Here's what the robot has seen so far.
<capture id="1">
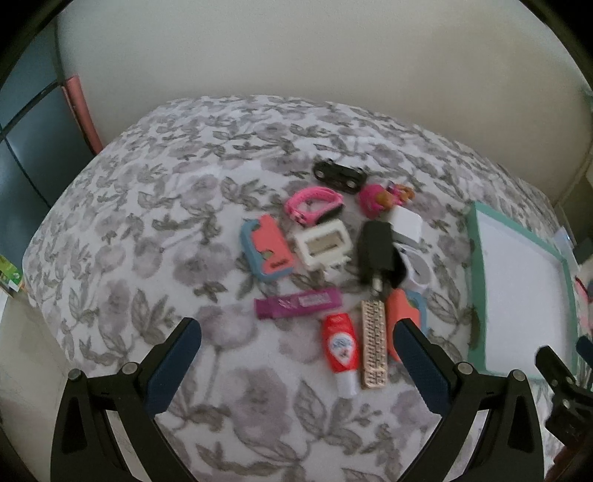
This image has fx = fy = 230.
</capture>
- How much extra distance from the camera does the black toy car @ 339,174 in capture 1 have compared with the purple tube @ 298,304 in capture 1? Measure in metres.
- 0.076 m farther.
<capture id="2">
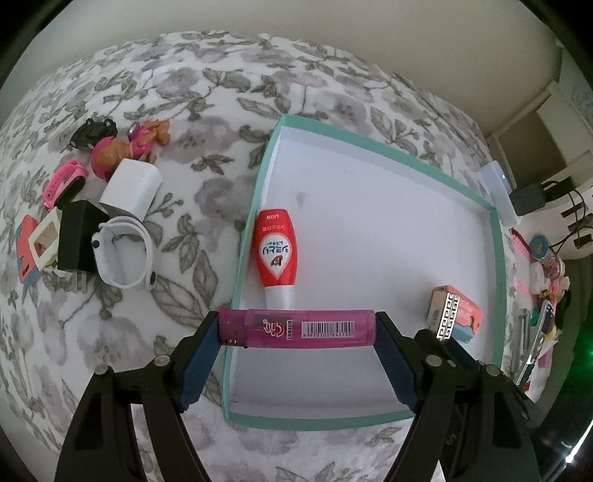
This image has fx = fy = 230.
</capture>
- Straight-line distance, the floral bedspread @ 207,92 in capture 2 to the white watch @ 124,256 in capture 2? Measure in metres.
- I get 0.196 m.
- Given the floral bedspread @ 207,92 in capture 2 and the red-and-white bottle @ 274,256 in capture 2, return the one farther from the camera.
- It's the floral bedspread.
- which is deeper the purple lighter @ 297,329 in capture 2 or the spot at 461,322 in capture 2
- That would be the spot at 461,322 in capture 2.
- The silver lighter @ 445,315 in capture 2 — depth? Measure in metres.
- I'd say 0.152 m.
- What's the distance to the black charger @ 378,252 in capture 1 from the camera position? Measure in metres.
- It's 0.201 m away.
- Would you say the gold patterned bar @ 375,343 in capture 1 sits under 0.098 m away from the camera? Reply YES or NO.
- NO.
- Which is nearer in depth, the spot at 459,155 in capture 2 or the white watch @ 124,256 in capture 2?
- Pretty sure it's the white watch @ 124,256 in capture 2.
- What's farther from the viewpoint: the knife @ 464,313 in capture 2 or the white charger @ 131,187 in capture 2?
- The knife sits farther back.
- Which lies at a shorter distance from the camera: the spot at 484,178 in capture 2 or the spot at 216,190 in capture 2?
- Closer: the spot at 216,190 in capture 2
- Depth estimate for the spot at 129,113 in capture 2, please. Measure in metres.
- The camera is 0.172 m from the spot at 129,113 in capture 2.
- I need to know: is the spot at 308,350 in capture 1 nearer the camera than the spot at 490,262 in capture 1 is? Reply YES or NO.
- YES.
